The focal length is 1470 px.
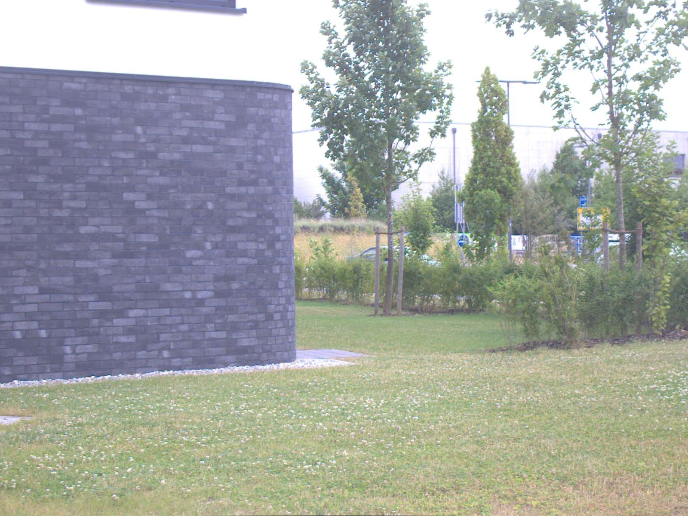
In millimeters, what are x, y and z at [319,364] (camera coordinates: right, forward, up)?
(-256, 15343, -1103)

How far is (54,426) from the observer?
422 inches

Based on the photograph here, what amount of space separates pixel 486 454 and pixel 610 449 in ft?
2.54

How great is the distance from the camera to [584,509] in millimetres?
7480

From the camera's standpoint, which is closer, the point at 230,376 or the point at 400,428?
the point at 400,428

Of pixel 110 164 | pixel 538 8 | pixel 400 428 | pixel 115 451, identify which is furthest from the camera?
pixel 538 8

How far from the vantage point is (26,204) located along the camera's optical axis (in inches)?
539

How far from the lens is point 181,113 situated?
47.6 feet

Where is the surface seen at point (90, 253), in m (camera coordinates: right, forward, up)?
(-2.41, 13.99, 0.04)

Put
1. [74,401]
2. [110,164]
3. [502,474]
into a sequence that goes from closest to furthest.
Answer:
[502,474], [74,401], [110,164]

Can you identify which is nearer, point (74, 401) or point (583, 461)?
point (583, 461)

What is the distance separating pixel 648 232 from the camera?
59.4ft

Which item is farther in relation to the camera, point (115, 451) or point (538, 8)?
point (538, 8)

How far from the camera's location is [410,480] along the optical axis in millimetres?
8087

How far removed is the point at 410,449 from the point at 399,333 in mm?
10616

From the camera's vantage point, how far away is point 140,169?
1425cm

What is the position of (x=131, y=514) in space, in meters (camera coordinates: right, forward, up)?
(-1.09, 7.56, -1.31)

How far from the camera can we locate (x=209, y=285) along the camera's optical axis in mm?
14668

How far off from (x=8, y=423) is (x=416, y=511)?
4598 millimetres

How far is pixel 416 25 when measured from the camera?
79.4 feet

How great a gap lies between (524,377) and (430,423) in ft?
11.3

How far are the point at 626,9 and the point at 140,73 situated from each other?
6194mm

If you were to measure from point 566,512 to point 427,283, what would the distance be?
19269 mm
